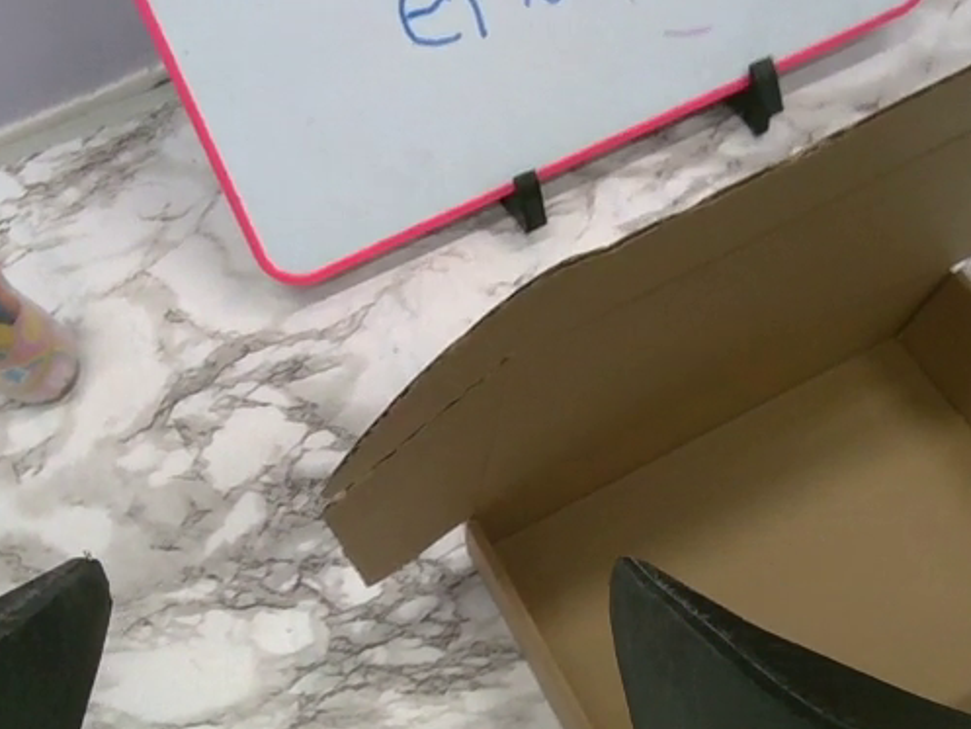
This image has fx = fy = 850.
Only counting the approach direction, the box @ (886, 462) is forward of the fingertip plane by 192 mm.
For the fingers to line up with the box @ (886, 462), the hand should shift 255 mm to the right.
